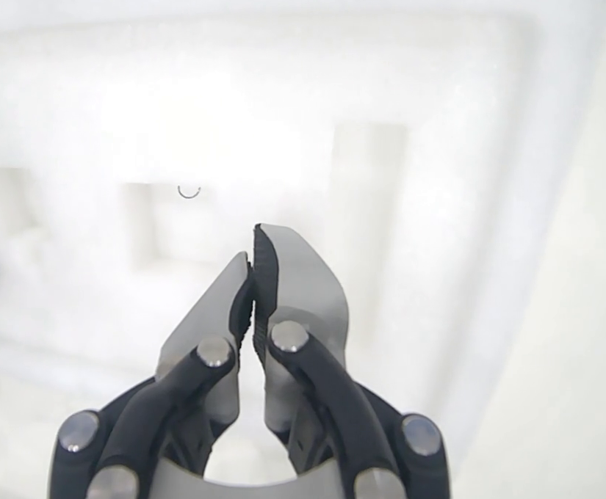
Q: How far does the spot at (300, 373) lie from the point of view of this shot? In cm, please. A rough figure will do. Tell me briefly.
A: Roughly 8 centimetres from the viewpoint.
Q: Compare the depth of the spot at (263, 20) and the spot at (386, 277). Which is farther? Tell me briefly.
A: The spot at (386, 277), by depth.
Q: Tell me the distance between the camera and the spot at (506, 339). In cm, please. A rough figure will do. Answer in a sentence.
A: The spot at (506, 339) sits about 30 centimetres away.
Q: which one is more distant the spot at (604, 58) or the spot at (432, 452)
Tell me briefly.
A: Farther: the spot at (604, 58)
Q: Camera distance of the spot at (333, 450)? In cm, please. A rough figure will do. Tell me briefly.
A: 7 centimetres.
